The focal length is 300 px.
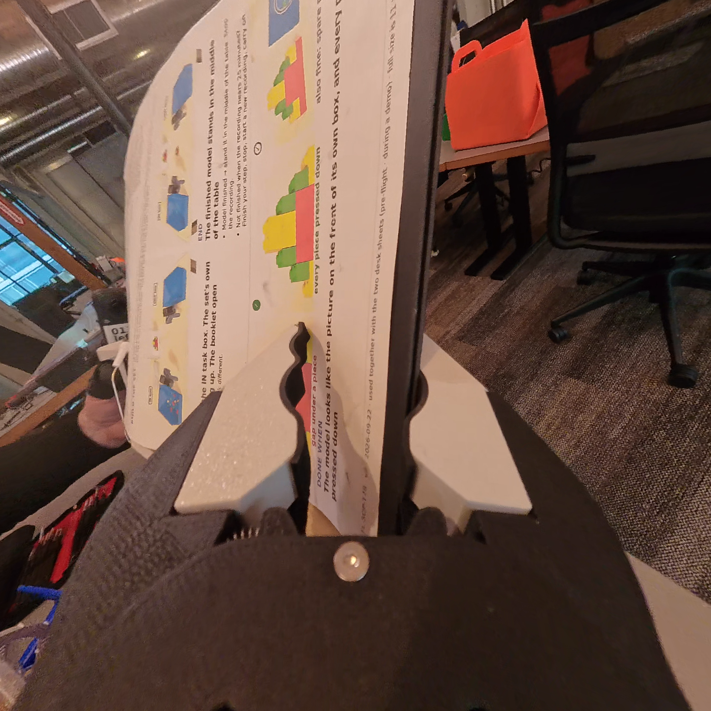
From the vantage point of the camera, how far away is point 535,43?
63.8cm

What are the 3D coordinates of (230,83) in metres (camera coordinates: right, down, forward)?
(-0.070, -0.152, 0.167)

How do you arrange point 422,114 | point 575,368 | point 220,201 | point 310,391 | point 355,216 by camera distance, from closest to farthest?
point 422,114
point 355,216
point 310,391
point 220,201
point 575,368

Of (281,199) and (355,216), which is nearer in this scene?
(355,216)

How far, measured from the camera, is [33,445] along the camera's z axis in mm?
388

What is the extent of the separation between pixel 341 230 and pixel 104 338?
0.451m

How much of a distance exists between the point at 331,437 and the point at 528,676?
9.5 centimetres

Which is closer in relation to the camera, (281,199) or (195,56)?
(281,199)

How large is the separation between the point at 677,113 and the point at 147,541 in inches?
42.09

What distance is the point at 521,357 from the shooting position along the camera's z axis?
1.274 metres

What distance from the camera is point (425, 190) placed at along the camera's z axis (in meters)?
0.088

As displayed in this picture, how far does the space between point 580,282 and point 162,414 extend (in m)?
1.710

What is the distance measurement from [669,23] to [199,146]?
2.819 feet

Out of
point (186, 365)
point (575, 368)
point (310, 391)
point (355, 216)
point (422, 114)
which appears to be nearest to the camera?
point (422, 114)

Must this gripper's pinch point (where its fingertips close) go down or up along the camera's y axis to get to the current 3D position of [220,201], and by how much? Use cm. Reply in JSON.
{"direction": "up", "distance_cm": 7.7}

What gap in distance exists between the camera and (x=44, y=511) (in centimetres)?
60.5

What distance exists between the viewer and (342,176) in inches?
4.51

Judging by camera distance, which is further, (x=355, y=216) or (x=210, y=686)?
(x=355, y=216)

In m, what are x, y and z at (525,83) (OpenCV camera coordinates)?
(0.549, -0.881, 0.965)

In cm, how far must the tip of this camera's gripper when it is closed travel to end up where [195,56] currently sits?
20.5

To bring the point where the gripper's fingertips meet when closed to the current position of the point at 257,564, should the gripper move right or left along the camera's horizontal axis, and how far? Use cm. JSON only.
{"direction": "left", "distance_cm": 1.7}

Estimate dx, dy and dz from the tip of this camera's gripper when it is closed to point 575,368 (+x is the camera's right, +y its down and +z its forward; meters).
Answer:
(0.835, 0.065, 0.980)

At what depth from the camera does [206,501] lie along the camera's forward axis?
2.43 inches

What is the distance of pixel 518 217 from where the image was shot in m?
1.614

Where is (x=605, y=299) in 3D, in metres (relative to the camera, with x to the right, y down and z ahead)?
(0.928, -0.210, 1.108)

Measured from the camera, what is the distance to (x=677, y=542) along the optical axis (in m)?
0.722
